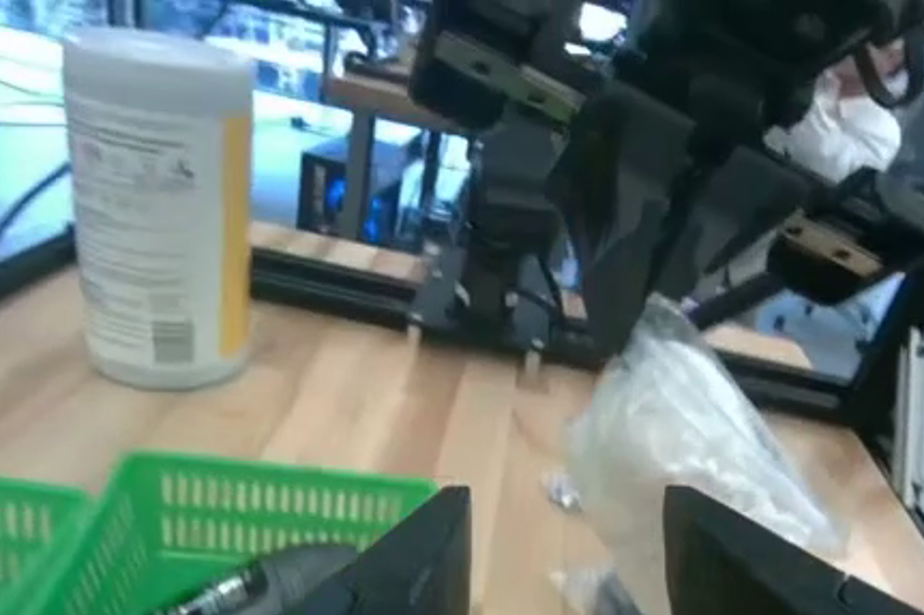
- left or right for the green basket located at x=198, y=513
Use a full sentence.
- The green basket located at x=198, y=513 is positioned to the gripper's left.
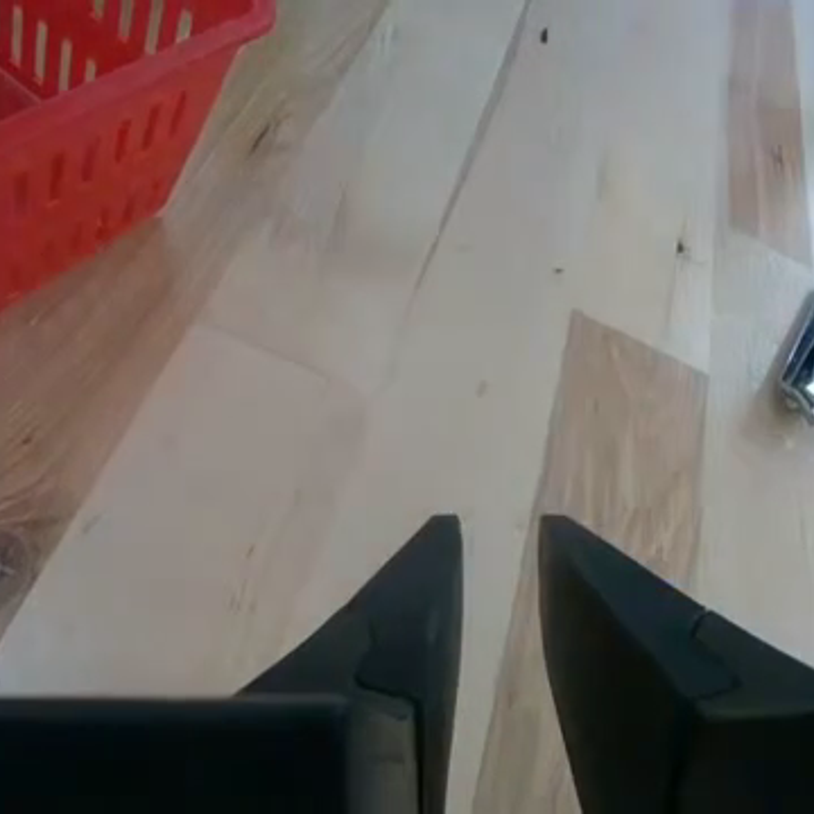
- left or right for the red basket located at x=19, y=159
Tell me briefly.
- The red basket is positioned to the gripper's left.
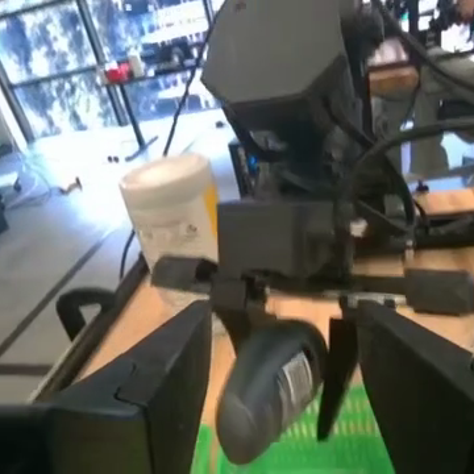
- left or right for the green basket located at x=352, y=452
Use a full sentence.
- The green basket located at x=352, y=452 is positioned to the gripper's right.
